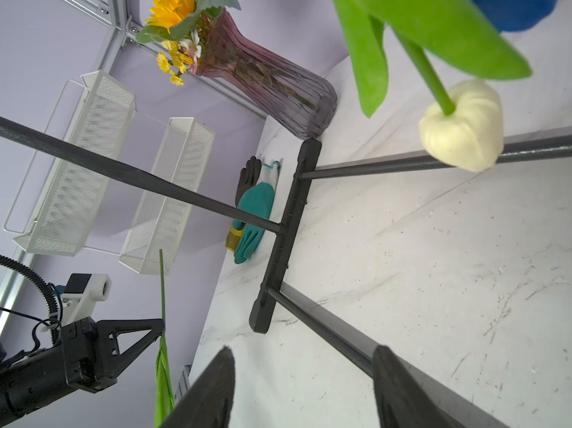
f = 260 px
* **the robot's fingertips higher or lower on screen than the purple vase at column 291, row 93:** lower
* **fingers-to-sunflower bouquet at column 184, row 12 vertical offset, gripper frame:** 15.0 cm up
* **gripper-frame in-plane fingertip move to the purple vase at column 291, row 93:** 1.9 cm left, 6.6 cm up
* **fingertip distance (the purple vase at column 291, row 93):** 39.2 cm
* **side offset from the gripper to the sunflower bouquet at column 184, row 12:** 13.8 cm left
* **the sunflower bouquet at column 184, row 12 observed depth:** 29.7 cm
